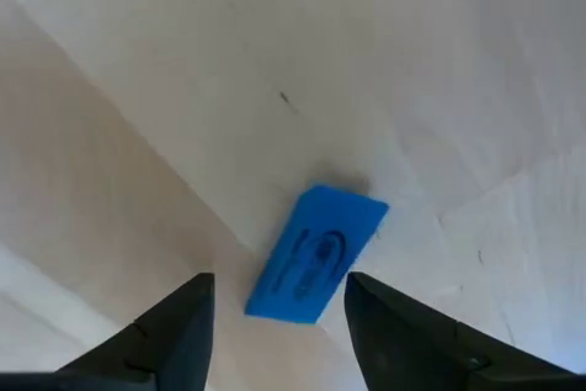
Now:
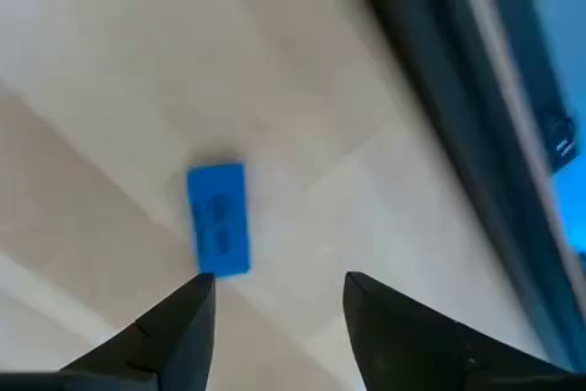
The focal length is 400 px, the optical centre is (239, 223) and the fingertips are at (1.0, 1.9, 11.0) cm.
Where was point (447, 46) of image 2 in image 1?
out of view
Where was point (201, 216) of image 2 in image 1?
[299, 249]
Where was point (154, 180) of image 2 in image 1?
[253, 198]
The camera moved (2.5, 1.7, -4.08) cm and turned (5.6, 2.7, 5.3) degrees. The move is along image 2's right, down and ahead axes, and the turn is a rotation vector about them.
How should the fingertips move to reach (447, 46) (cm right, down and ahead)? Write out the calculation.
Match in image 1: out of view, so can't triangulate
Estimated depth ≈ 12.1 cm
Right of the camera = (x − centre x) × depth ÷ focal length = (447 − 239) × 12.1 ÷ 400 = 6.3 cm
Down from the camera = (y − centre y) × depth ÷ focal length = (46 − 223) × 12.1 ÷ 400 = -5.4 cm
Offset = (right, down, depth) − fingertips = (6.3, -5.4, 12.1) − (1.0, 1.9, 11.0) = (5.3, -7.3, 1.1) cm
Between the fingers? no
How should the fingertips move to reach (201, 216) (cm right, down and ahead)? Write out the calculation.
Match in image 1: (299, 249)
Lens distortion: small
With the camera's turn undone = (299, 249) rotated by (-5.6, -2.7, -5.3) degrees = (284, 283)
Shift in x = 284 − 201 = 83 px
Pixels from centre = 284 − 239 = 45 px
Depth = (focal length × move right − pixels from centre × move ahead) ÷ shift = (400 × 2.5 − 45 × (-4.08)) ÷ 83 = (1000 − (-183.6)) ÷ 83 = 1183.6 ÷ 83 = 14.3 cm
Right of the camera = (x − centre x) × depth ÷ focal length = (201 − 239) × 14.3 ÷ 400 = -1.4 cm
Down from the camera = (y − centre y) × depth ÷ focal length = (216 − 223) × 14.3 ÷ 400 = -0.3 cm
Offset = (right, down, depth) − fingertips = (-1.4, -0.3, 14.3) − (1.0, 1.9, 11.0) = (-2.4, -2.2, 3.3) cm
Between the fingers? no
